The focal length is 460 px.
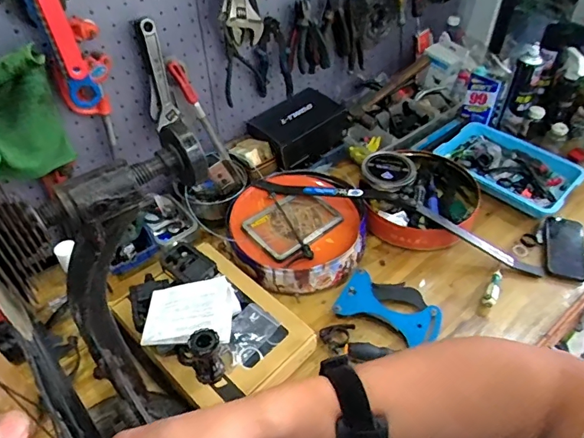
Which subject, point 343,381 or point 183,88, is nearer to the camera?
point 343,381

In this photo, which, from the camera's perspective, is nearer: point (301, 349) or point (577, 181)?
point (301, 349)

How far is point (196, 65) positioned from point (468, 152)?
2.430ft

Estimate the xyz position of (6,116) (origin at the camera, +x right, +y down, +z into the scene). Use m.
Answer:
(-0.448, -0.161, 0.729)

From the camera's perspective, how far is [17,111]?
73.0cm

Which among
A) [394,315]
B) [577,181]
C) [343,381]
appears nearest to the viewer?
[343,381]

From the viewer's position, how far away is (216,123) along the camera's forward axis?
1074 millimetres

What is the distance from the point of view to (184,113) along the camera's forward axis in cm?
95.0

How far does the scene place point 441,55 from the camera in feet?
4.377

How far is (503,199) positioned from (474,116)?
27.4 centimetres

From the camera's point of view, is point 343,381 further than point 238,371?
No

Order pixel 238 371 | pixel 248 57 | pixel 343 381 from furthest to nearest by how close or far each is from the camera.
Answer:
pixel 248 57, pixel 238 371, pixel 343 381

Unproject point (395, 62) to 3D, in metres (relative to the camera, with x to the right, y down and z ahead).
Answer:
(0.303, -0.457, 1.325)

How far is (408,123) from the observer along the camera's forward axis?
1.292m

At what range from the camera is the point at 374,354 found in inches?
31.79

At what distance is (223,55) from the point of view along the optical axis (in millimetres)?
979

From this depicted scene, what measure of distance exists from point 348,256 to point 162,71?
1.665 ft

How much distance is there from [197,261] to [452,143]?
77.0cm

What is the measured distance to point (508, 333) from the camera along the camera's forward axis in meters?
0.892

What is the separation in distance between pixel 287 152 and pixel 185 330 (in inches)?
22.30

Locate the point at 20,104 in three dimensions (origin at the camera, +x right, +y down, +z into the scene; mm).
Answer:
(-425, -180, 727)

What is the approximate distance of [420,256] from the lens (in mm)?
1001

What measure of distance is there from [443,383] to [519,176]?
994mm
